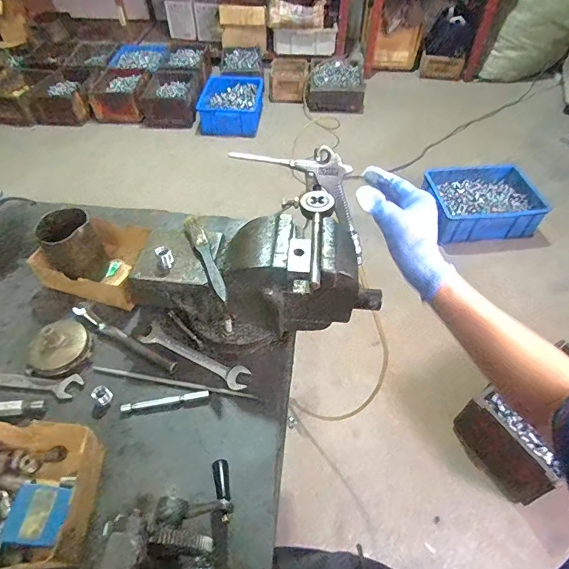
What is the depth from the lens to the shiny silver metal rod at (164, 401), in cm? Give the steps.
Edge pixels: (119, 410), (209, 394)
Physical size across the line of sight ≈ 11.5 cm
Size in the image = √((209 − 119)² + (410 − 394)²) = 91 px
Focal length ≈ 390 px
Distance = focal length × physical size / size in the image = 390 × 11.5 / 91 = 49.3 cm
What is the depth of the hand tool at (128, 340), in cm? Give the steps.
Edge pixels: (72, 307), (173, 372)
Physical size across the line of sight ≈ 16.7 cm
Size in the image = √((173 − 72)² + (372 − 307)²) = 120 px
Distance = focal length × physical size / size in the image = 390 × 16.7 / 120 = 54.3 cm
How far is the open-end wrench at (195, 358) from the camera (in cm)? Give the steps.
Edge pixels: (146, 335), (247, 386)
Physical size across the line of sight ≈ 15.6 cm
Size in the image = √((247 − 146)² + (386 − 335)²) = 113 px
Distance = focal length × physical size / size in the image = 390 × 15.6 / 113 = 53.8 cm
